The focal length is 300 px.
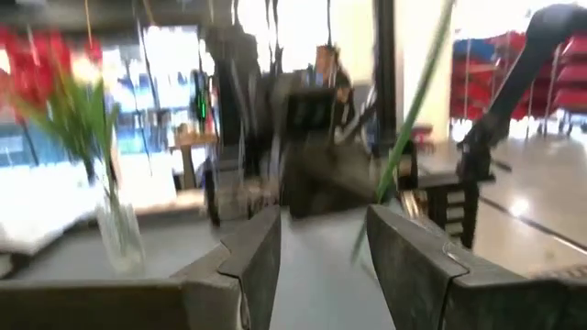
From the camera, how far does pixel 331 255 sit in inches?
19.39

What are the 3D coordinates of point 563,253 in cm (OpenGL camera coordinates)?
(173.8, -55.7, -191.1)

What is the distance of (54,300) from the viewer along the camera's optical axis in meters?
0.036

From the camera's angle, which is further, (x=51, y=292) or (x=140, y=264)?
(x=140, y=264)

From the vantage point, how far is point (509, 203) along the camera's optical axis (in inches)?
104.96

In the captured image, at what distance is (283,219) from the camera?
639mm

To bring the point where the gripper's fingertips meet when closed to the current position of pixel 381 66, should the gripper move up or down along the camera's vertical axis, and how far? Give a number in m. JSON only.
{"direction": "up", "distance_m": 0.240}

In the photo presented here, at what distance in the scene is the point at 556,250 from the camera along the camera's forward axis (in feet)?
6.398

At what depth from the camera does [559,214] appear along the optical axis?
240.5 centimetres

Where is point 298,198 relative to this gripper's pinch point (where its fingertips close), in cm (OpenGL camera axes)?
(-0.8, -0.4, -11.2)

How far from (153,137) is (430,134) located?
4.152 m

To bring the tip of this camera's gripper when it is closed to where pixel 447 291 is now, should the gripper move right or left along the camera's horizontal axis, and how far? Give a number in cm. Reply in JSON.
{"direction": "right", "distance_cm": 2.0}

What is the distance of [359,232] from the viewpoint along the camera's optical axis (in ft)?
1.838

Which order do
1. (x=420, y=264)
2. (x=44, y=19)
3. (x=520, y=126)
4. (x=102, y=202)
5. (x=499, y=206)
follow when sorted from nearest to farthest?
(x=420, y=264)
(x=102, y=202)
(x=499, y=206)
(x=44, y=19)
(x=520, y=126)

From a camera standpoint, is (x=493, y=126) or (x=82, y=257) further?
(x=493, y=126)

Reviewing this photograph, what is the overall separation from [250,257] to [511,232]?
273.3cm

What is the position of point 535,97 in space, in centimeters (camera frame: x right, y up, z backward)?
(375.2, 110.4, -461.3)

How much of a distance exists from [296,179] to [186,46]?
3.852 m

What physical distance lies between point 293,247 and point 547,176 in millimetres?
3853

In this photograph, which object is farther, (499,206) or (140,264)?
(499,206)

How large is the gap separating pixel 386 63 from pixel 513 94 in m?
0.289

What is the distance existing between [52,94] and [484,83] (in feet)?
16.950

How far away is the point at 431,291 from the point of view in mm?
64

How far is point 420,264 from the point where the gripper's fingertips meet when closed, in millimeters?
46

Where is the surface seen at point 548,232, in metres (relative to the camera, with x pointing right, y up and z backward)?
(1.866, -0.477, -2.169)

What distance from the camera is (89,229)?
0.663 m

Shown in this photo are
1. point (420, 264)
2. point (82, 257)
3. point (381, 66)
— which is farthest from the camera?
point (381, 66)
